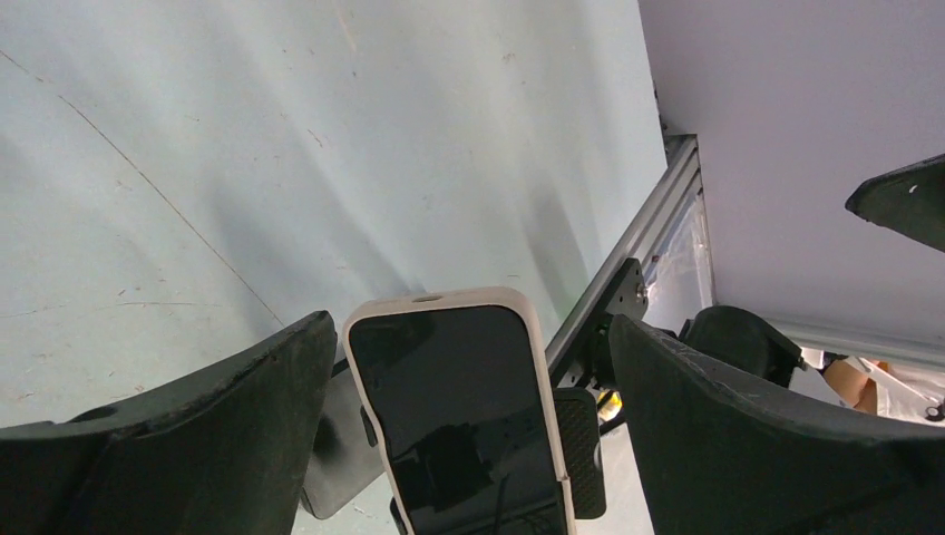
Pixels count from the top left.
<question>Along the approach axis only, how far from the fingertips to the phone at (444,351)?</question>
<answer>~0.007 m</answer>
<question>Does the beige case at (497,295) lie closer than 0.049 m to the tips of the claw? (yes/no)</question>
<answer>Yes</answer>
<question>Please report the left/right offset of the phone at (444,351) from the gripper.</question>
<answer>Left by 0.009 m</answer>
